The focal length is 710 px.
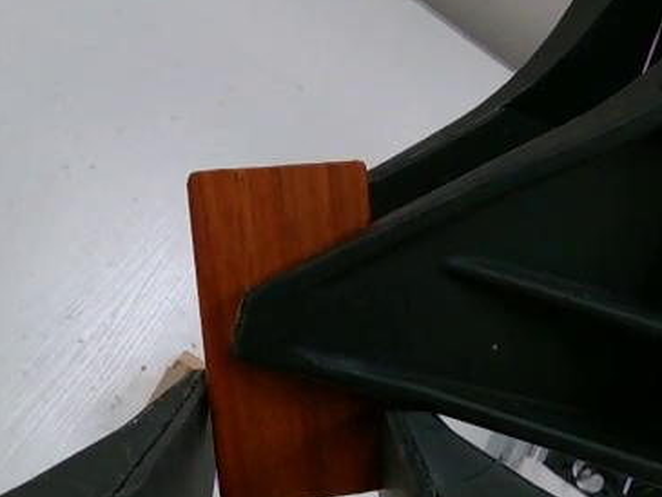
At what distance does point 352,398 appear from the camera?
0.402ft

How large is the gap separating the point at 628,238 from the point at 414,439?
50 millimetres

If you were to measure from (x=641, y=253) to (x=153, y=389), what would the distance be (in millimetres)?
447

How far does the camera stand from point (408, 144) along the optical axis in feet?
2.233

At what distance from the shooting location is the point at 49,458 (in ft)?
1.556

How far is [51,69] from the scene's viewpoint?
60.2 cm

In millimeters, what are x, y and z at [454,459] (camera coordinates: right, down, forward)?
(17, 29, 94)

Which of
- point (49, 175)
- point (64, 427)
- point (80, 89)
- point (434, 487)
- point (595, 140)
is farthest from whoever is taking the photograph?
point (80, 89)

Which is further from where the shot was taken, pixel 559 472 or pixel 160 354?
pixel 559 472

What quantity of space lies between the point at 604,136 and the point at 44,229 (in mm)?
503

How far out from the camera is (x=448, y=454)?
9.8cm

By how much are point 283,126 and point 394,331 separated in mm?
545

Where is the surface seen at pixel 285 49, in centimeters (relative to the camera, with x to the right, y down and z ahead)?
(-4.3, -18.5, 68.4)

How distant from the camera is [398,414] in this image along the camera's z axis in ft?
0.392

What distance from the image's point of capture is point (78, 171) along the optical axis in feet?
1.872

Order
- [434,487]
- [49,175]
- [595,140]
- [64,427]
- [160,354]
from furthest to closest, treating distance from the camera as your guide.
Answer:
[49,175]
[160,354]
[64,427]
[595,140]
[434,487]

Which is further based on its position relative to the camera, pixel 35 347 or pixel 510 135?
pixel 35 347

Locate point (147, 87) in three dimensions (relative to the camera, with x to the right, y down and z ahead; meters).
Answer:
(-0.158, -0.137, 0.622)

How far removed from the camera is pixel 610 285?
0.399 ft

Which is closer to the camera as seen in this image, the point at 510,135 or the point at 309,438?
the point at 309,438

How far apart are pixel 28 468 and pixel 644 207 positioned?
461 millimetres

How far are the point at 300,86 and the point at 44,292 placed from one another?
29.9 centimetres

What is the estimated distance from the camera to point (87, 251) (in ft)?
1.787
